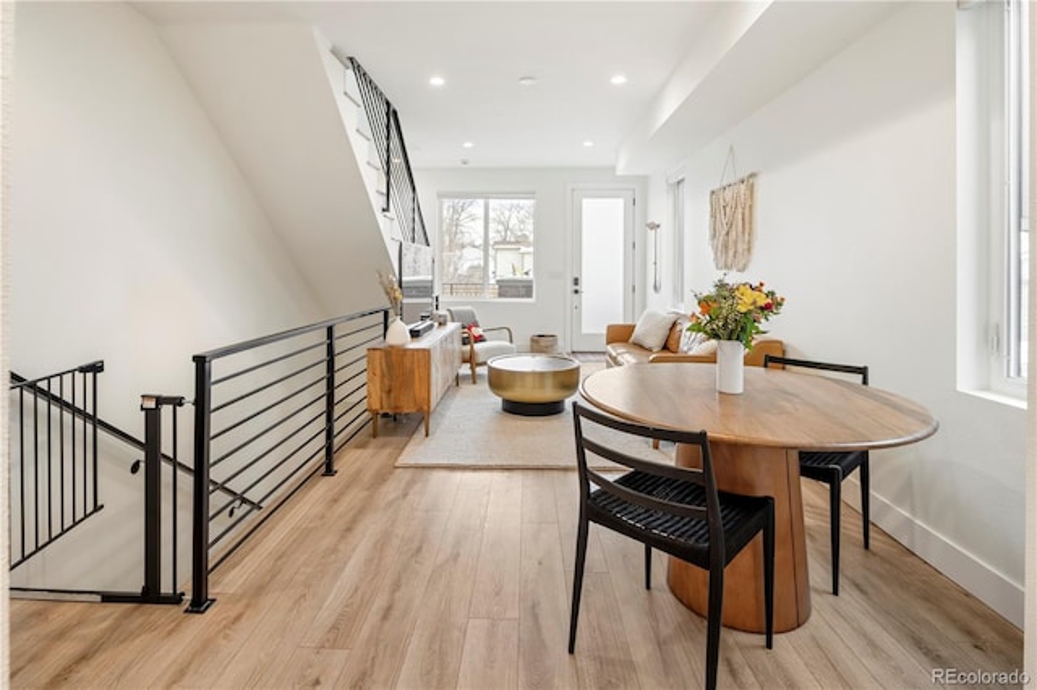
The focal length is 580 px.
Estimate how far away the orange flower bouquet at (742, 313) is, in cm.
199.9
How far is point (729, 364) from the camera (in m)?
2.053
